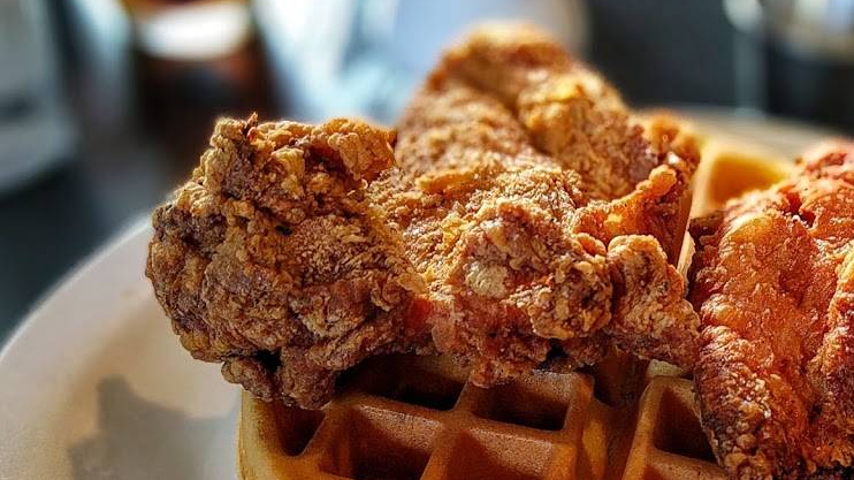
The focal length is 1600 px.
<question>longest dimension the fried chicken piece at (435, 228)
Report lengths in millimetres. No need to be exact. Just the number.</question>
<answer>125</answer>
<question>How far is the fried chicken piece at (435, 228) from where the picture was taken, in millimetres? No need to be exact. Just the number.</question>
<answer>385</answer>
